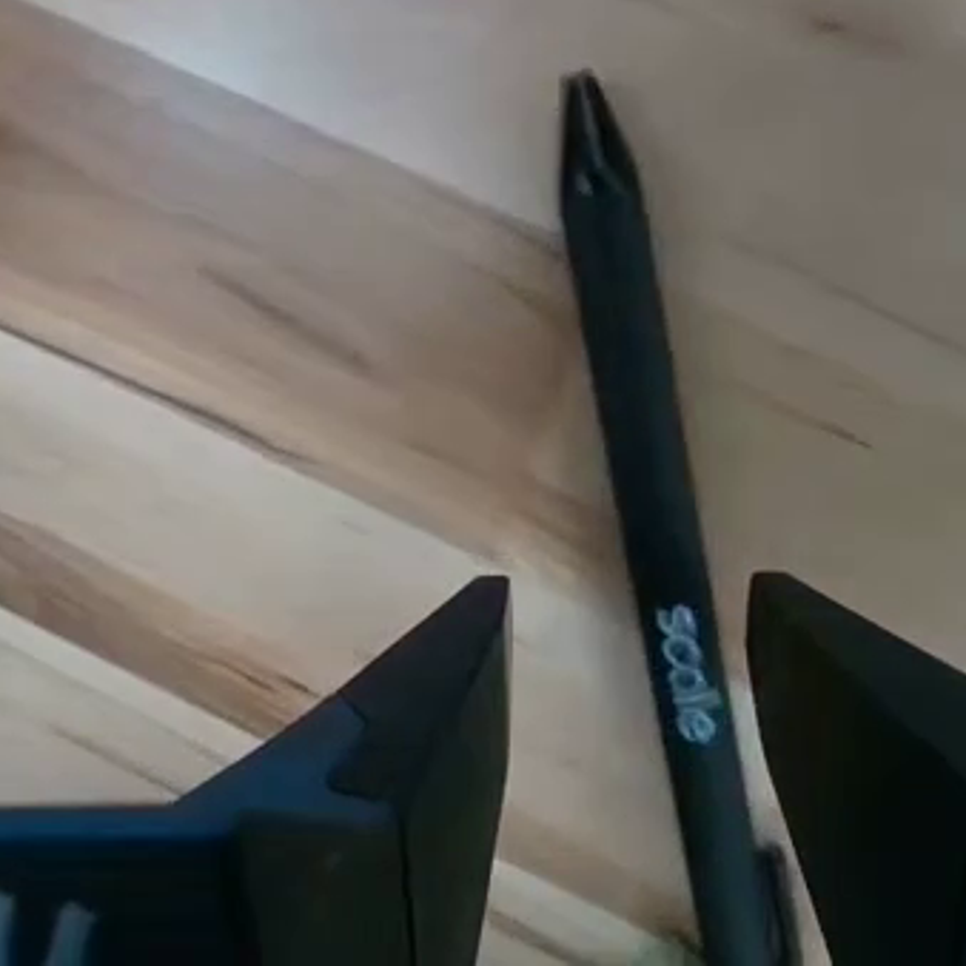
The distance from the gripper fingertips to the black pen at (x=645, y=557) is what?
0.007 metres
